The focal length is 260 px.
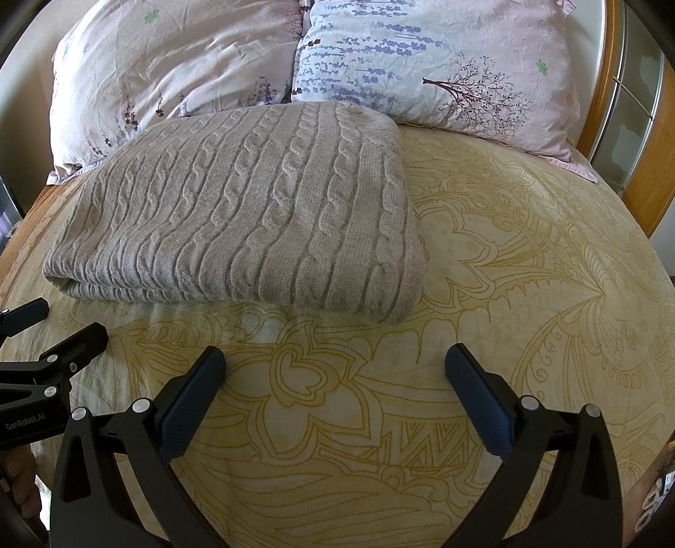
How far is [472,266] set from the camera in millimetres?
148

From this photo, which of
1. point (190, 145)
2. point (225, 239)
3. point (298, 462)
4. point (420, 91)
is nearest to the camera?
point (298, 462)

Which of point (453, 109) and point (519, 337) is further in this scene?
point (453, 109)

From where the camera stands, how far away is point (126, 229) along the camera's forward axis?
119 mm

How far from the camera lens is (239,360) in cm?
11.4

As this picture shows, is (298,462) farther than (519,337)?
No

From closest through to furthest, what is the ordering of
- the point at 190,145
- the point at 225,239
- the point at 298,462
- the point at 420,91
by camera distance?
the point at 298,462
the point at 225,239
the point at 190,145
the point at 420,91

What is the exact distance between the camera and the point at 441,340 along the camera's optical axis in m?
0.12

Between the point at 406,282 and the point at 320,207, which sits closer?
the point at 406,282

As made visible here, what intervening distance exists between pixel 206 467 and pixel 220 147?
0.575 feet

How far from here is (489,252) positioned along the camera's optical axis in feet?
0.51

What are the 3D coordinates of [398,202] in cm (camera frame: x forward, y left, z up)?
(13.1, -3.1, 3.7)

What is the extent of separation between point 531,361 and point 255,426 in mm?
142

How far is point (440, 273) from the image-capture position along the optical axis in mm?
145

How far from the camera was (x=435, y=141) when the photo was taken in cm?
25.3

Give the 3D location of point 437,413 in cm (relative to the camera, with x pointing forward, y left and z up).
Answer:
(9.9, -4.4, -6.1)

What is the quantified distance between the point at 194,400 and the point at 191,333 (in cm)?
5.2

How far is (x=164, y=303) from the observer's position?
13.0 cm

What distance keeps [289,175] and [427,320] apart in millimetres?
105

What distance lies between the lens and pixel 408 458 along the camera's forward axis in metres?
0.09

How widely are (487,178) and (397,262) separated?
18.2 cm

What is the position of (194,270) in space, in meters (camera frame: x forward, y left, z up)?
(0.104, 0.063, 0.001)

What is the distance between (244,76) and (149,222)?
24.0cm
